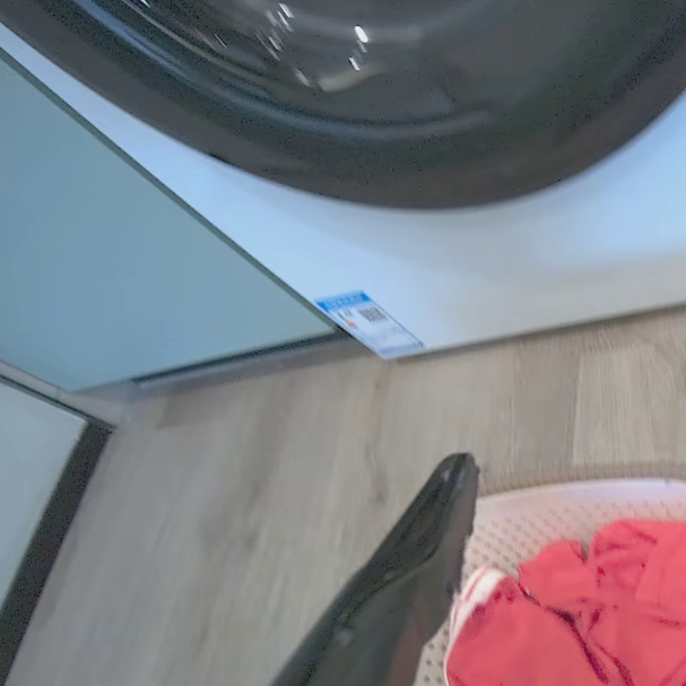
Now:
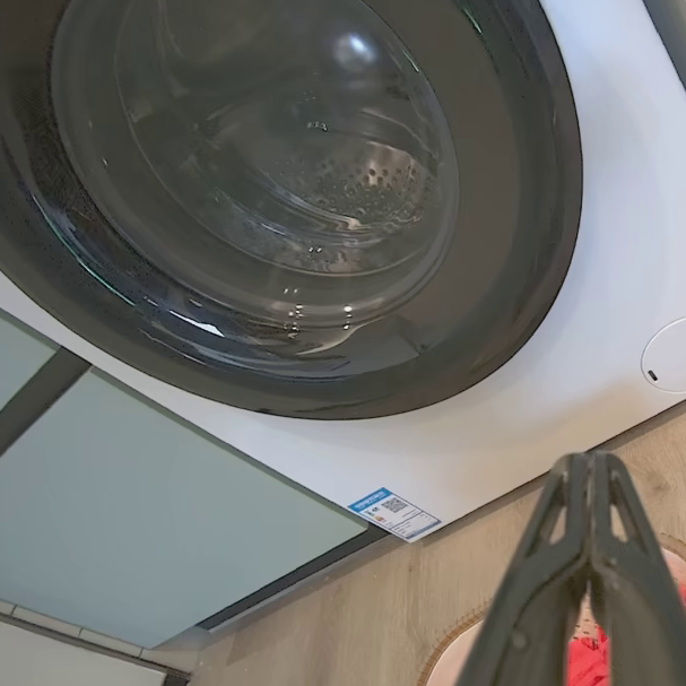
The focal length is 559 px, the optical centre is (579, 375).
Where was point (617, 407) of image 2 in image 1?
[675, 275]
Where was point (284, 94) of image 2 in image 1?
out of view
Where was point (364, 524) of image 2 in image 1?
[331, 326]
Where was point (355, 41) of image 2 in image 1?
out of view
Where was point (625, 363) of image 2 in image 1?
out of view
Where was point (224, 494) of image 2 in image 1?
[159, 246]
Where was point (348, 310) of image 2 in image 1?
[362, 37]
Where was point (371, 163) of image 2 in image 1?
out of view
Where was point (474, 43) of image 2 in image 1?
out of view
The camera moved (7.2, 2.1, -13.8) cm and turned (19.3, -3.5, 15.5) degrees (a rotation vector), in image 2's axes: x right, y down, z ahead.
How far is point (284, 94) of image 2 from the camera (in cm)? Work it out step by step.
Same point in image 1: out of view, so can't triangulate
Depth ≈ 42.9 cm
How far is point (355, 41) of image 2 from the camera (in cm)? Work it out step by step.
Same point in image 1: out of view, so can't triangulate
Depth ≈ 40.1 cm
